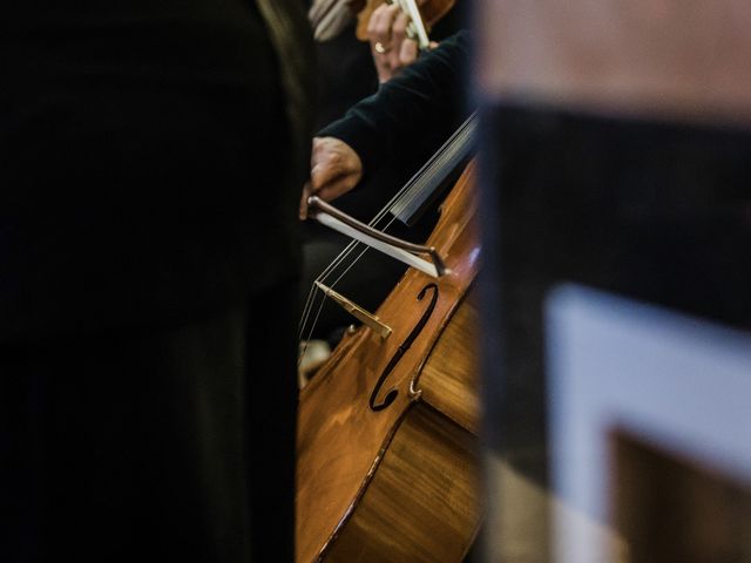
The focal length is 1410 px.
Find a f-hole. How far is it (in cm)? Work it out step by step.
Position in the image: (403, 351)
Edge pixels: (373, 409), (435, 285)
Size in pixels = √((435 - 373)² + (409 - 285)²) = 139 px
Real size ≈ 13.5 cm
Distance = focal length · real size / size in pixels = 1410 · 13.5 / 139 = 136.9 cm
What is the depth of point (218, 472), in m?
0.987
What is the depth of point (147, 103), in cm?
91.7
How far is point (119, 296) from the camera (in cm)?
92.1
